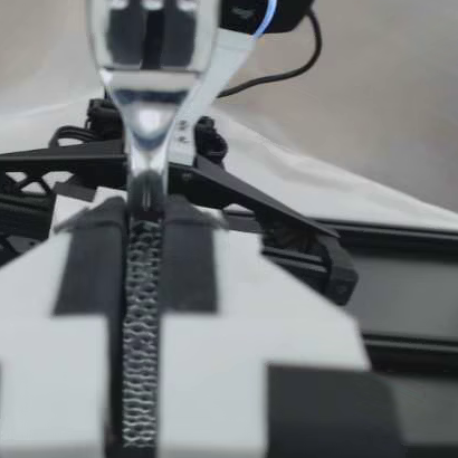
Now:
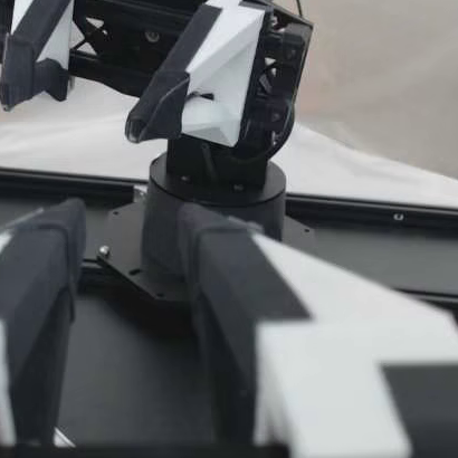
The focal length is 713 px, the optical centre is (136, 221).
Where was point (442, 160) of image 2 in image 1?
[371, 163]
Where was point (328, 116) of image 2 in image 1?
[258, 112]
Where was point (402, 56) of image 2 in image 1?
[335, 57]
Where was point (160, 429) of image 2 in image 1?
out of view
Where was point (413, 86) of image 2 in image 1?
[345, 88]
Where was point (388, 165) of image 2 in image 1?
[316, 167]
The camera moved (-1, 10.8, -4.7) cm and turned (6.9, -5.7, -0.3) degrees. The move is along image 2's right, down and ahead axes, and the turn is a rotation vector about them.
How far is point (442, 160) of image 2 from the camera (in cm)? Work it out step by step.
Match in image 1: (371, 163)
Lens distortion: small
Without the rotation = (371, 163) rotated by (-6.9, 5.7, 0.3) degrees = (452, 250)
Disparity in y = 250 - 160 = 90 px
Pixels from centre = 250 - 221 = 29 px
Depth = (focal length * move down - pixels from centre * move ahead) / disparity = (713 * 10.8 - 29 * (-4.7)) / 90 = (7700.4 - (-136.3)) / 90 = 7836.7 / 90 = 87.1 cm
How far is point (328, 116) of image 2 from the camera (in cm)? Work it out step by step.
Match in image 1: (258, 112)
Lens distortion: small
Without the rotation = (258, 112) rotated by (-6.9, 5.7, 0.3) degrees = (331, 198)
Disparity in y = 198 - 116 = 82 px
Pixels from centre = 198 - 221 = -23 px
Depth = (focal length * move down - pixels from centre * move ahead) / disparity = (713 * 10.8 - (-23) * (-4.7)) / 82 = (7700.4 - 108.1) / 82 = 7592.3 / 82 = 92.6 cm
